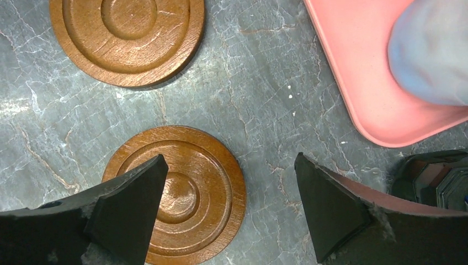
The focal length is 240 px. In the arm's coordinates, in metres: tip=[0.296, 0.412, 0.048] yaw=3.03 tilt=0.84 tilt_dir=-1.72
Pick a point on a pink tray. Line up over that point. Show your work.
Pink tray: at (397, 120)
Spot straight below the gripper: (229, 154)
Error right in the picture ≈ 0.130 m
Error up in the picture ≈ 0.026 m
Picture right, in the arm's axes = (cos(yaw), sin(yaw)) = (cos(3.03), sin(3.03)) = (-0.994, 0.111)
Picture up, in the arm's axes = (-sin(yaw), cos(yaw)) = (-0.111, -0.994)
Move = error right × picture right + error up × picture up = 0.130 × (-0.994, 0.111) + 0.026 × (-0.111, -0.994) = (-0.132, -0.011) m
Target = tip + move = (0.296, 0.412) + (-0.132, -0.011) = (0.164, 0.401) m
Distance to move = √((-0.132)² + (-0.011)²) = 0.132 m
Lined up to begin with (within 0.02 m)? 0.132 ≥ 0.02, so no
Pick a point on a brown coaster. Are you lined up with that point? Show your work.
Brown coaster: at (129, 40)
Spot straight below the gripper: (229, 154)
Error right in the picture ≈ -0.073 m
Error up in the picture ≈ 0.083 m
Picture right, in the arm's axes = (cos(yaw), sin(yaw)) = (cos(3.03), sin(3.03)) = (-0.994, 0.111)
Picture up, in the arm's axes = (-sin(yaw), cos(yaw)) = (-0.111, -0.994)
Move = error right × picture right + error up × picture up = -0.073 × (-0.994, 0.111) + 0.083 × (-0.111, -0.994) = (0.063, -0.091) m
Target = tip + move = (0.296, 0.412) + (0.063, -0.091) = (0.359, 0.321) m
Distance to move = √(0.063² + (-0.091)²) = 0.111 m
Lined up (within 0.02 m)? 0.111 ≥ 0.02, so no
